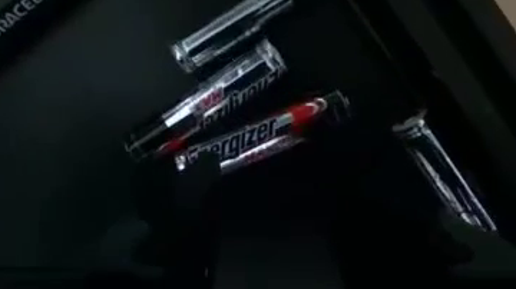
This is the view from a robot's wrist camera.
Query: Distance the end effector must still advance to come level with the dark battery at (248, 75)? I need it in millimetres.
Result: 11 mm
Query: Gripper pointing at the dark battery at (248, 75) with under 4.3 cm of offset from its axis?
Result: Yes
